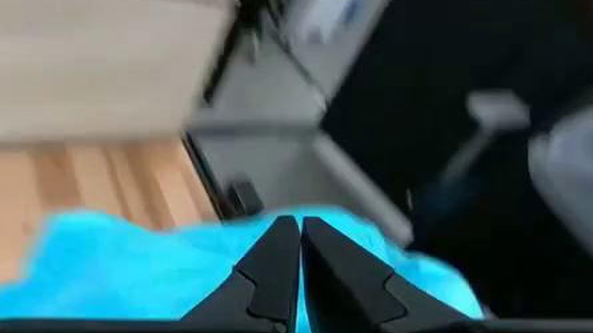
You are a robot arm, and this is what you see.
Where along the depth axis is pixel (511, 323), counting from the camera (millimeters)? Looks like 38mm.
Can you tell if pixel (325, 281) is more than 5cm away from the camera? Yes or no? Yes.
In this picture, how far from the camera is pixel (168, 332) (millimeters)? I'd say 35mm.
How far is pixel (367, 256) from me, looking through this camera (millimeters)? About 80mm.
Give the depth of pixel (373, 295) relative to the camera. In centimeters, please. Close to 6.6cm.
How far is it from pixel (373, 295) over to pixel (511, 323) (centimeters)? Roughly 3.0cm in a straight line.
